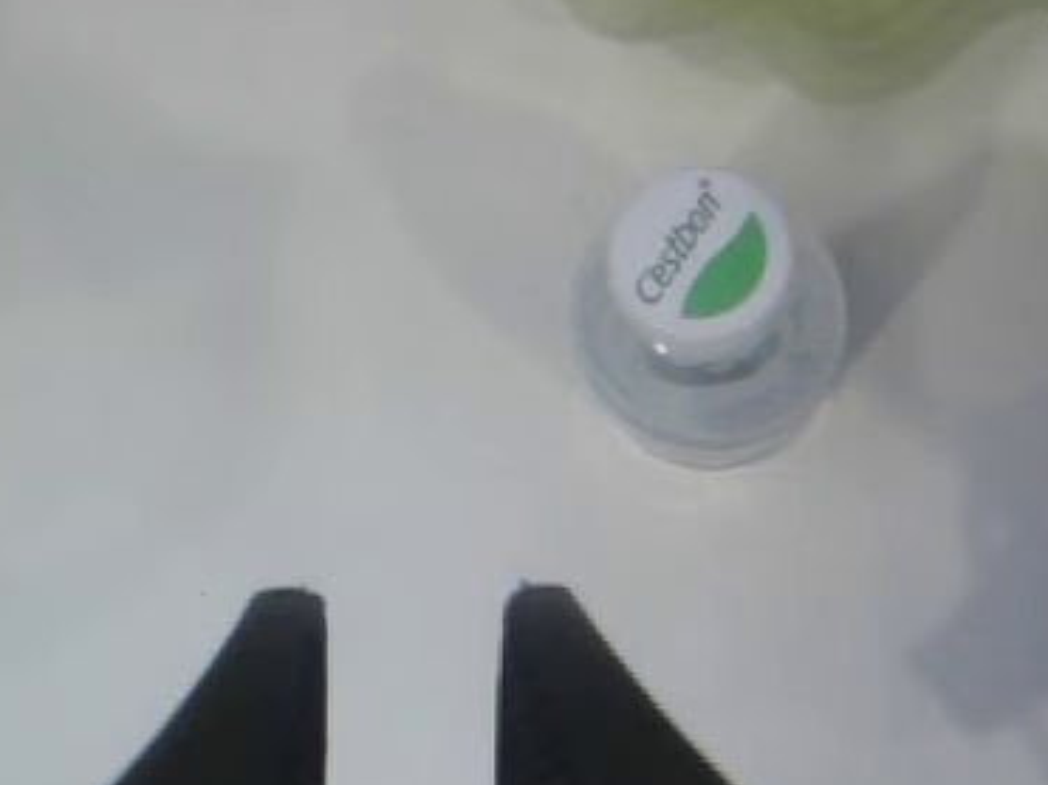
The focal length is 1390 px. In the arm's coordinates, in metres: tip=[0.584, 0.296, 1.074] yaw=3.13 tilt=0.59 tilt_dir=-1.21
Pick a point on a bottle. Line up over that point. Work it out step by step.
Bottle: at (710, 312)
Spot straight below the gripper: (638, 612)
Gap right in the image ≈ 0.025 m
Gap up in the image ≈ 0.055 m
Image right, in the arm's axes = (cos(yaw), sin(yaw)) = (cos(3.13), sin(3.13)) = (-1.000, 0.012)
Image up, in the arm's axes = (-sin(yaw), cos(yaw)) = (-0.012, -1.000)
Move = gap right · image right + gap up · image up = 0.025 · (-1.000, 0.012) + 0.055 · (-0.012, -1.000) = (-0.026, -0.055) m
Target = tip + move = (0.584, 0.296) + (-0.026, -0.055) = (0.558, 0.241) m
Length of the move = √((-0.026)² + (-0.055)²) = 0.061 m
Lined up before the move (within 0.02 m)? 0.061 ≥ 0.02, so no
